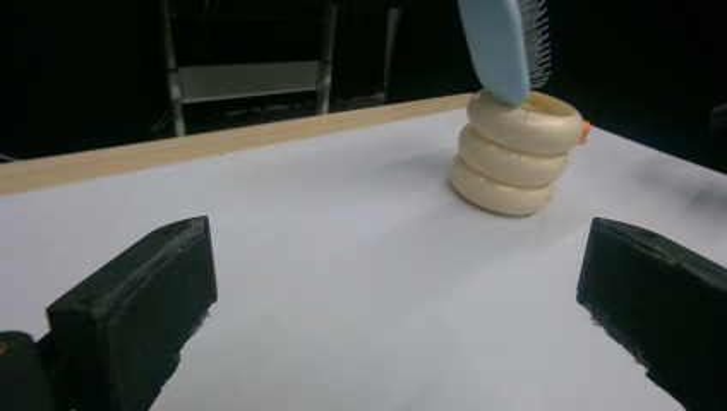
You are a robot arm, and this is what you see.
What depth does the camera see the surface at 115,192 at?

30.0 centimeters.

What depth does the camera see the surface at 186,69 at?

146.6 centimeters.

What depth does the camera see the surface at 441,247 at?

30.3 centimeters.

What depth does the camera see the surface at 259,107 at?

211.9 centimeters.

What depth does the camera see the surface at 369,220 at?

32.0 centimeters.

